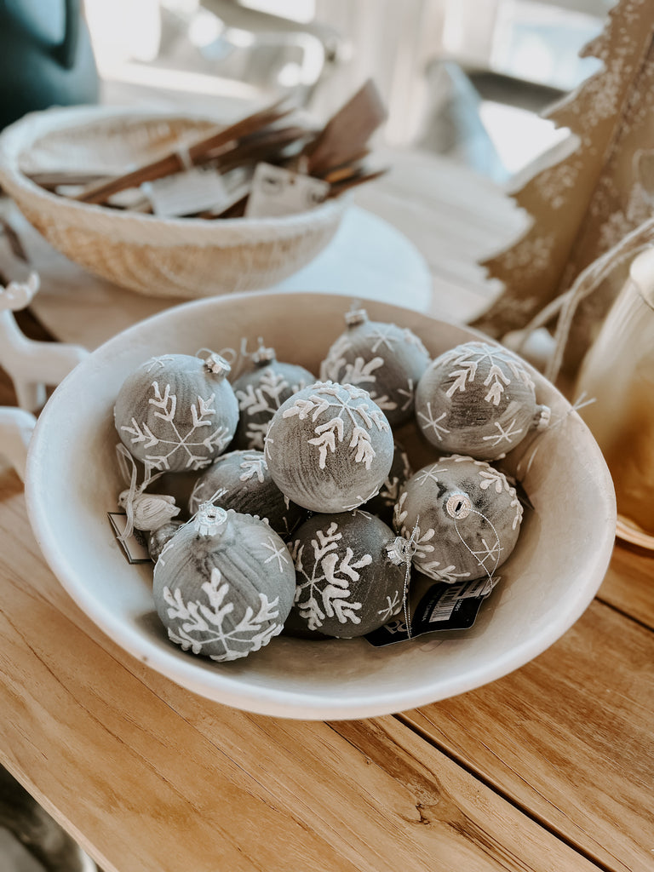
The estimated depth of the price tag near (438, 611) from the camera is 58.2 centimetres.
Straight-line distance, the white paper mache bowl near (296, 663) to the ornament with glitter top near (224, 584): 7.3 centimetres.
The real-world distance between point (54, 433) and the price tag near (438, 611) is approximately 25.2 centimetres.
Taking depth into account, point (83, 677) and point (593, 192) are 56.5 centimetres apart.
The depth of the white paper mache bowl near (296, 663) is 56.0 centimetres.
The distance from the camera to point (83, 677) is 62.0 centimetres.
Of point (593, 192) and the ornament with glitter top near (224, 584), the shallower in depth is the ornament with glitter top near (224, 584).
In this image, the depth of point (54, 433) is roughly 59.1 centimetres.
